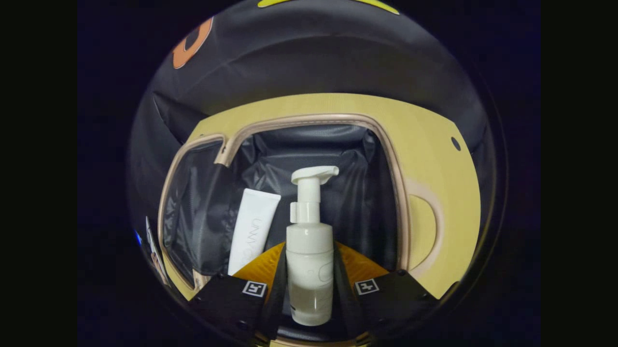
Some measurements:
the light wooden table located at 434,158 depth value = 235 millimeters
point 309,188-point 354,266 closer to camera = point 354,266
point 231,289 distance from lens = 60 millimeters
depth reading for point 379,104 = 315 millimeters
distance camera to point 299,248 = 105 millimeters
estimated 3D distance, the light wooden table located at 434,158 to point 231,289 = 366 millimeters
